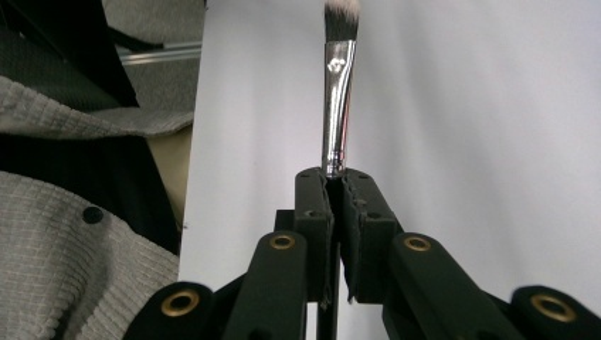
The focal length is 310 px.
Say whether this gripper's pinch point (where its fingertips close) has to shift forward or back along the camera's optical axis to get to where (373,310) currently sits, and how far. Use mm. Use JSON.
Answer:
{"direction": "forward", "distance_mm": 46}

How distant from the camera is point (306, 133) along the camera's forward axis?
0.211 meters

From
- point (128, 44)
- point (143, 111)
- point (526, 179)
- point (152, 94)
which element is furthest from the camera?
point (128, 44)

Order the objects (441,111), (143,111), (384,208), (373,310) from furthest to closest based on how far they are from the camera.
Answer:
(143,111) > (441,111) > (373,310) > (384,208)

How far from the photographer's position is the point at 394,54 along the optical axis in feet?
0.772

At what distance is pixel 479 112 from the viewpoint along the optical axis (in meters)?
0.206

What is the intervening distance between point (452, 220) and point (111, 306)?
0.256m

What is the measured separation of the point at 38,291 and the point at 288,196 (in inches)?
7.63

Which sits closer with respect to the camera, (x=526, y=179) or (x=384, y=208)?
(x=384, y=208)

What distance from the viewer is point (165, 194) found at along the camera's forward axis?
311 mm

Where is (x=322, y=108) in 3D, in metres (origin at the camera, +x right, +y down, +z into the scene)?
(0.016, -0.044, 0.219)

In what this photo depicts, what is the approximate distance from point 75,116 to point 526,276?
324 mm

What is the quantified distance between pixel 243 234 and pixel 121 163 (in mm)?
183

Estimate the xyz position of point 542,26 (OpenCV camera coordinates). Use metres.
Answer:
(0.186, -0.110, 0.235)

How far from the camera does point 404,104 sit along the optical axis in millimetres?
214

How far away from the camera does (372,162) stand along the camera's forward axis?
0.197 meters

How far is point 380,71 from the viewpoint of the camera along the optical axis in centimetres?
22.9

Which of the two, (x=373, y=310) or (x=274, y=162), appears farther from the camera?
(x=274, y=162)

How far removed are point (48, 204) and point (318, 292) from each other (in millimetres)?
263

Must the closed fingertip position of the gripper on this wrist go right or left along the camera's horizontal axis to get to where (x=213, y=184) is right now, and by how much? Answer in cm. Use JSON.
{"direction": "left", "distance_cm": 6.5}

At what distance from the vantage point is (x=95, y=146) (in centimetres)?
28.9

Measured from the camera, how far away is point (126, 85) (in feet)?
1.556

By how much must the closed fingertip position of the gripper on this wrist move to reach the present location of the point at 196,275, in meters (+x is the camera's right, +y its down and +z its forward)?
(-0.068, 0.054, 0.062)

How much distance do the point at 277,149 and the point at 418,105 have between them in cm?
10.2

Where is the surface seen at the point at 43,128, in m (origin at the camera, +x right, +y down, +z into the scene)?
(-0.197, -0.032, 0.235)

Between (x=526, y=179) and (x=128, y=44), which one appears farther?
(x=128, y=44)

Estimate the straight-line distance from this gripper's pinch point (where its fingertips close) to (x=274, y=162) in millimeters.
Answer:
95
